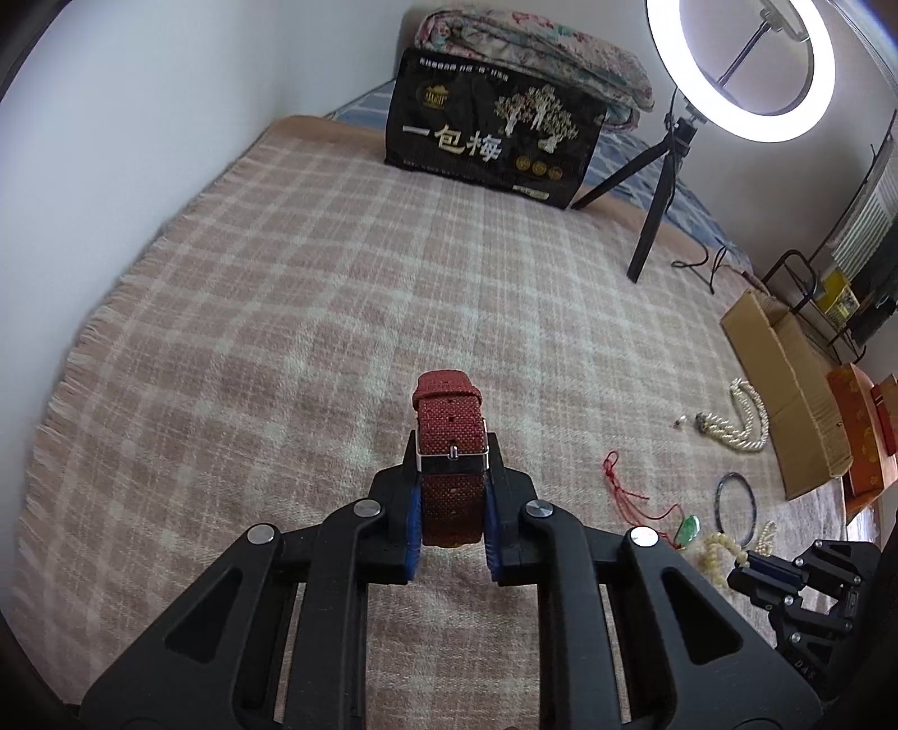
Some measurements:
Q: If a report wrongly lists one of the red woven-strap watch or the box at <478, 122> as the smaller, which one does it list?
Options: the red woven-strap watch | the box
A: the box
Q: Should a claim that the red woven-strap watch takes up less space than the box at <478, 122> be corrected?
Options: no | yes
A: no
